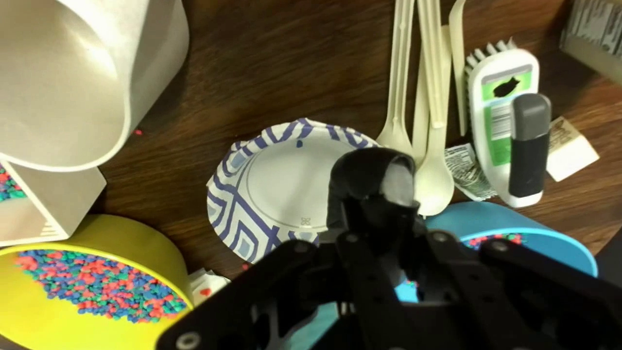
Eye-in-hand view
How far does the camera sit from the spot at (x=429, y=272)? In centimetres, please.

12 cm.

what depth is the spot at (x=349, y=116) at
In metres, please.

0.26 m.

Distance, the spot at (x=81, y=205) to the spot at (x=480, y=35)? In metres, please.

0.30 m.

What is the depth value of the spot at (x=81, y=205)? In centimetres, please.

26 cm.

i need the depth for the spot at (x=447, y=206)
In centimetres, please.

31 cm.

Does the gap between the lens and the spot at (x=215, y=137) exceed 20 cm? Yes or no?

Yes.

